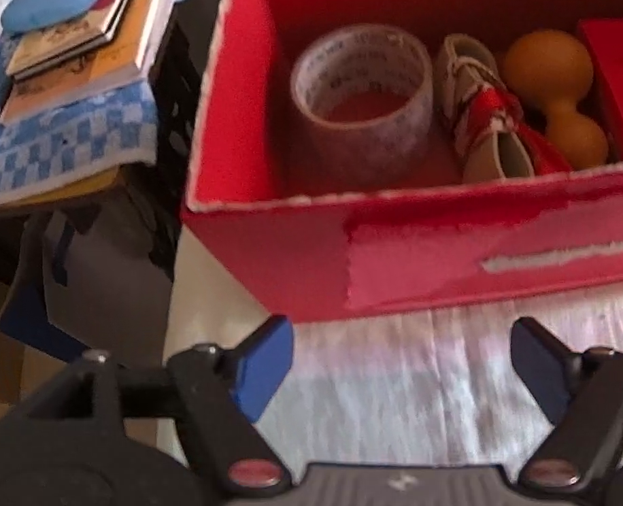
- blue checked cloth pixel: (4, 152)
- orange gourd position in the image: (555, 98)
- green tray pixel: green tray not found
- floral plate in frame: no
